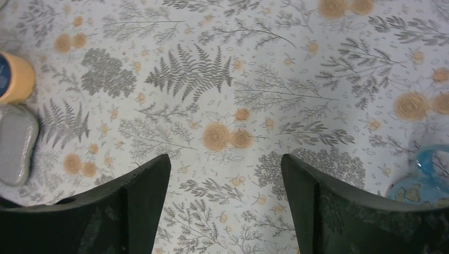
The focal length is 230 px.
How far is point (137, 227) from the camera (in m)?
0.097
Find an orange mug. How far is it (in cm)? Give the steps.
Location: (17, 74)
Edges: (17, 56), (17, 102)
Size in the image = 102 - 56 = 46 px
Real size: about 9.0 cm
Distance = focal length * real size / size in the image = 230 * 9.0 / 46 = 45.0 cm
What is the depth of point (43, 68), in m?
0.459
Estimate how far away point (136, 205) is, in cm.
9.5
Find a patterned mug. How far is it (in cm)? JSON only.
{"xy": [421, 190], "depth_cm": 25.3}
